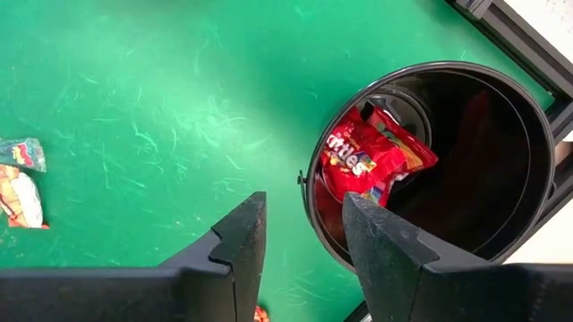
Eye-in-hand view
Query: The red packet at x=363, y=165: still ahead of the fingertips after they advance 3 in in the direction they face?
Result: Yes.
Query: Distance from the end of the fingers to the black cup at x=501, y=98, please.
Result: About 5.8 in.
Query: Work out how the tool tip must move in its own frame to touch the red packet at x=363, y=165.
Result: 2.1 in right; 1.3 in down; 5.0 in forward.
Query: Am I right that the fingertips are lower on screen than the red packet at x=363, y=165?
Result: Yes.
